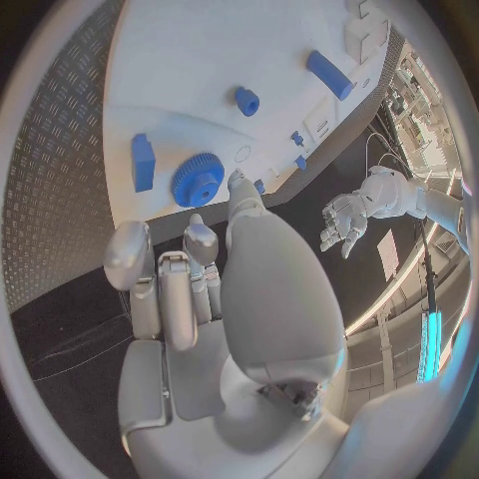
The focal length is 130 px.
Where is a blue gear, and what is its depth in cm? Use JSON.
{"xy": [197, 182], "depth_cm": 12.0}
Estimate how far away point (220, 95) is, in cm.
6.9
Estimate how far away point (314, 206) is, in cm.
89.1
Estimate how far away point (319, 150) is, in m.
0.308
